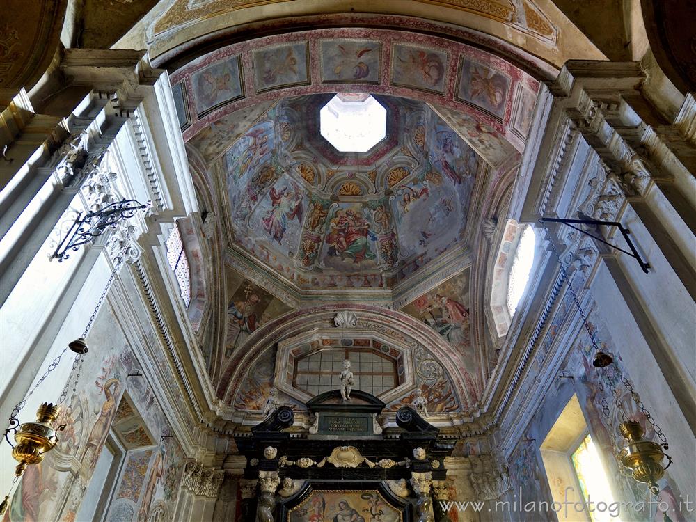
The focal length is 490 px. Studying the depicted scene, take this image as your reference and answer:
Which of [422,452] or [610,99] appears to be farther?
[422,452]

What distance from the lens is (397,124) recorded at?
14.6m

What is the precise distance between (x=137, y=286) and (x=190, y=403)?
12.4ft

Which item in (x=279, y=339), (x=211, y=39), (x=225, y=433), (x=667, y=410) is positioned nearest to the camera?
(x=667, y=410)

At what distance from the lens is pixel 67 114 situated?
16.7 feet

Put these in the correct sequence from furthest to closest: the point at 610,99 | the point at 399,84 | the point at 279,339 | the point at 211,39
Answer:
the point at 279,339, the point at 399,84, the point at 211,39, the point at 610,99

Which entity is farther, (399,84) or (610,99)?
(399,84)

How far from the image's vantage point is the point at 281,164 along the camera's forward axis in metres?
14.1

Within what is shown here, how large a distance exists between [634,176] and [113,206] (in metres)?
5.47

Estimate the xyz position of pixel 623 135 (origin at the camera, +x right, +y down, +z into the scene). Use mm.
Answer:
(2941, -1339, 5238)

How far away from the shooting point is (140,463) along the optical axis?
8.35 meters

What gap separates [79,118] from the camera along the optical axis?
17.0ft

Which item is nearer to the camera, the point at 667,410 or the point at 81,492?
the point at 667,410

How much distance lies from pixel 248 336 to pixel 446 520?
255 inches

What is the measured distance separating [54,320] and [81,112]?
7.47ft

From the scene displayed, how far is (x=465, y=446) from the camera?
420 inches

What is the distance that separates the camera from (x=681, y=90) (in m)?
5.18

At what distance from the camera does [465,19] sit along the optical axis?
7520 millimetres

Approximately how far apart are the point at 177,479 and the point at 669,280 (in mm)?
8730

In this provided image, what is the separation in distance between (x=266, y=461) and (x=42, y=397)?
222 inches

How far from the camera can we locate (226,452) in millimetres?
10484

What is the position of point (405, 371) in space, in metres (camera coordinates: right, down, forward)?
(1.44, 2.78, 12.37)

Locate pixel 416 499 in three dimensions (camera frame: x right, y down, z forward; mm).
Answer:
(1261, 4384, 9039)
